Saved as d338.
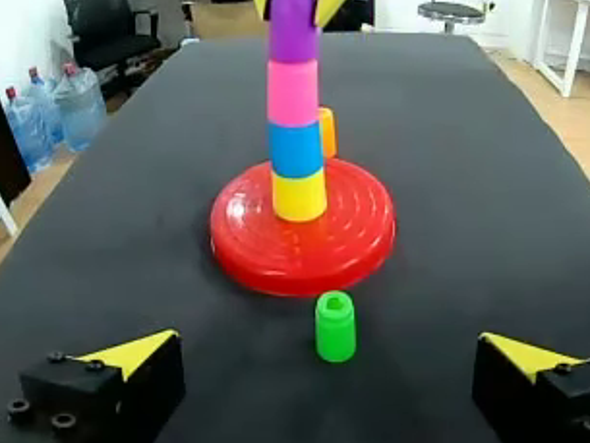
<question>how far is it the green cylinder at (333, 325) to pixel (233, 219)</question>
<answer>6.2 inches</answer>
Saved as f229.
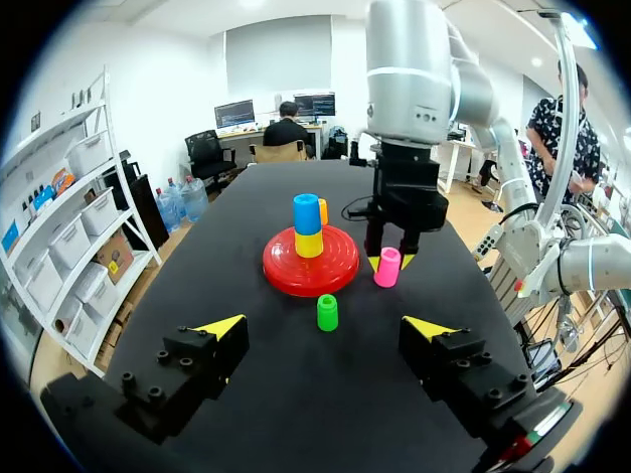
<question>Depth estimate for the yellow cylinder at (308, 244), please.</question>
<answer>13.5 inches</answer>
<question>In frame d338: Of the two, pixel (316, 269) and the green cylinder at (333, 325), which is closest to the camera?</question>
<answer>The green cylinder at (333, 325)</answer>
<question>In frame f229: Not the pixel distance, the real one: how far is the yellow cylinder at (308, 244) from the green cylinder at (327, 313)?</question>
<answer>5.1 inches</answer>
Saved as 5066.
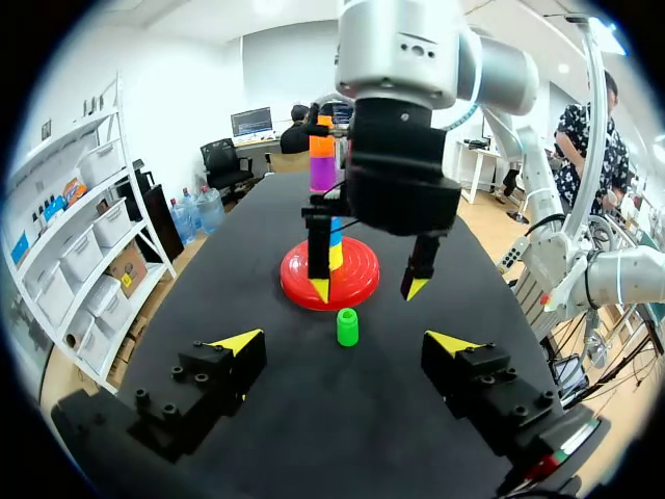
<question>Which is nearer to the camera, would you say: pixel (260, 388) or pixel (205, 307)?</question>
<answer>Pixel (260, 388)</answer>
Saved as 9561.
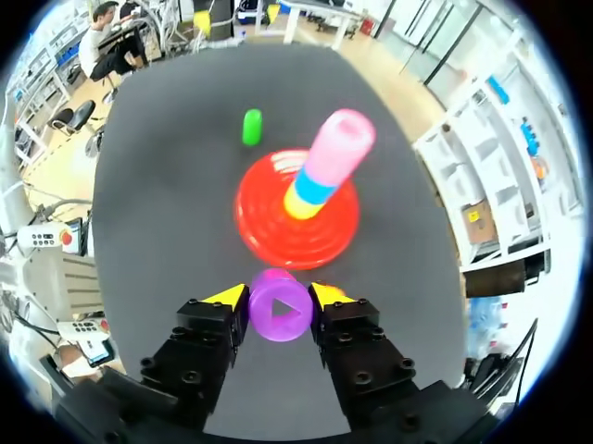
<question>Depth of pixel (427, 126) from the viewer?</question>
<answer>62.2 inches</answer>
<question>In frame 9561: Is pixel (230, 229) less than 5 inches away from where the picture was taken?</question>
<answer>Nope</answer>
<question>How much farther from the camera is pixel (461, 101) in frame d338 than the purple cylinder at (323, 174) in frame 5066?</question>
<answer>12.2 inches</answer>
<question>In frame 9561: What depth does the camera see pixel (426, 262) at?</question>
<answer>11.5 inches</answer>
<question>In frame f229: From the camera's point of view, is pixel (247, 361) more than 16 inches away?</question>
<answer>Nope</answer>
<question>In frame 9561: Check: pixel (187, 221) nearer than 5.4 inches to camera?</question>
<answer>Nope</answer>
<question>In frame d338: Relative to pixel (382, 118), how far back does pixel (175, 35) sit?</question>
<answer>90.1 inches</answer>
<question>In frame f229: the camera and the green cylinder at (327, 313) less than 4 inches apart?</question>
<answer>Nope</answer>
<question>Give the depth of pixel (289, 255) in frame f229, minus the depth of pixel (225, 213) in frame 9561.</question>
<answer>4.1 inches</answer>
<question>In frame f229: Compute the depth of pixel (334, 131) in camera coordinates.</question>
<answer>110.0 inches</answer>
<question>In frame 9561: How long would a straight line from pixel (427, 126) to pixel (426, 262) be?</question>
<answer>84.1 inches</answer>
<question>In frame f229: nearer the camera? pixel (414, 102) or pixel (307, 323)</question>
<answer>Pixel (414, 102)</answer>
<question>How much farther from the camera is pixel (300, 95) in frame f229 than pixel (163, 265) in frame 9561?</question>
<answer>93.7 inches</answer>
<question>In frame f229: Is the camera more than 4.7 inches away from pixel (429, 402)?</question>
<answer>Yep</answer>
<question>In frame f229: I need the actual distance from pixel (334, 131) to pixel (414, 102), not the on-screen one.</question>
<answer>117.8 inches</answer>
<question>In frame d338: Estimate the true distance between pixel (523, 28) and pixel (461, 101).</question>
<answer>123.4 inches</answer>
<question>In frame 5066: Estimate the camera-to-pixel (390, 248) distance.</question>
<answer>17.4 inches</answer>
